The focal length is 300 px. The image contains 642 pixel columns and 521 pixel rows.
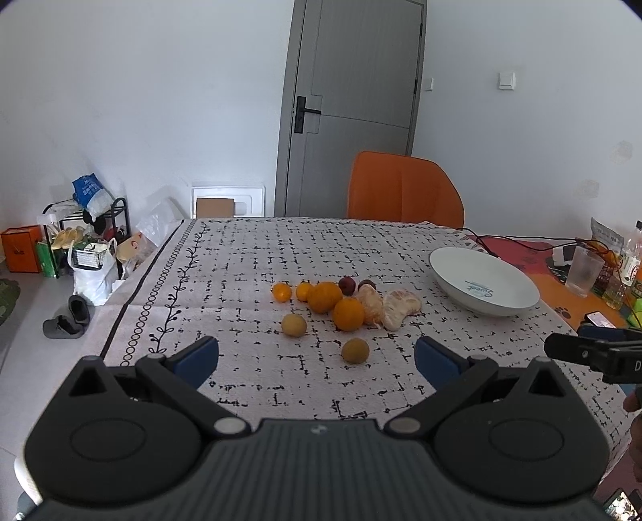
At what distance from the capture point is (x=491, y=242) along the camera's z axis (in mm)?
724

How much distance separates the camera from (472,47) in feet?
3.566

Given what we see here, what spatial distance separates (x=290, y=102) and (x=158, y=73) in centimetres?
86.4

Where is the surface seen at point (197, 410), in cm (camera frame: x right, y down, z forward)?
(-3.0, 3.5, 6.3)

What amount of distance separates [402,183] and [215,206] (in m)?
1.200

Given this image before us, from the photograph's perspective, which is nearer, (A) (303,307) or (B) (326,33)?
(A) (303,307)

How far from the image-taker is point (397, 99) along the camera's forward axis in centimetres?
169.1

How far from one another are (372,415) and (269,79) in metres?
1.817

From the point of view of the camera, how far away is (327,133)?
1.725 metres

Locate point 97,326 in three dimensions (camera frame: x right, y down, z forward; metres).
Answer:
(-0.265, 0.070, 0.281)

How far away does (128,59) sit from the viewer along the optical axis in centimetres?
122.1

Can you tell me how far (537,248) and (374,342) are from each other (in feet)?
2.529

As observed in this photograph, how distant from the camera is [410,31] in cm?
146.3

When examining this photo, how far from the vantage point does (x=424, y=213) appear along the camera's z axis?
1027mm

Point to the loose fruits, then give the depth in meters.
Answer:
(337, 307), 0.337 meters

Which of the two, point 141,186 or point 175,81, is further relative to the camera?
point 141,186

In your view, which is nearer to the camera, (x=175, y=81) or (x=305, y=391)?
(x=305, y=391)

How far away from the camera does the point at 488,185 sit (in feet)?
3.913
